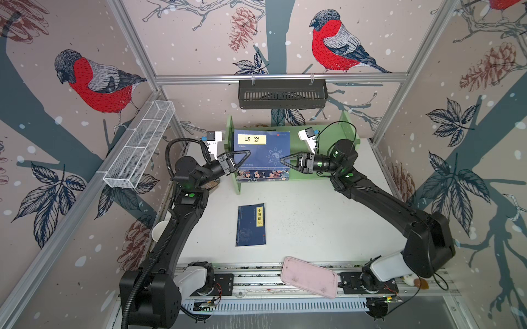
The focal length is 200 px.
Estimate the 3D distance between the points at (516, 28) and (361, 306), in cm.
94.1
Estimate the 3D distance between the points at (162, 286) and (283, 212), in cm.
61.8
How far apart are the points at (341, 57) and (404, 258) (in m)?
0.817
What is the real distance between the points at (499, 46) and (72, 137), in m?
1.254
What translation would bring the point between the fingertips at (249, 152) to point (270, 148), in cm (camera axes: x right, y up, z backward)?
7.0, 1.4, -0.2
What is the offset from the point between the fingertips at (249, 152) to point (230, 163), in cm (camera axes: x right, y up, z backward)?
-5.5, -3.6, 4.0
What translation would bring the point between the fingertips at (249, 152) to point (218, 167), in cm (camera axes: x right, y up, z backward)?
-8.9, -4.7, 5.0
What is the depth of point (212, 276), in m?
0.682
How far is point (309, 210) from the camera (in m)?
0.933
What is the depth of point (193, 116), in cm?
112.7
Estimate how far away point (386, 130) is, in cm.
116.7
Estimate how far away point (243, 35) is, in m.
0.836
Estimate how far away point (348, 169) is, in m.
0.619
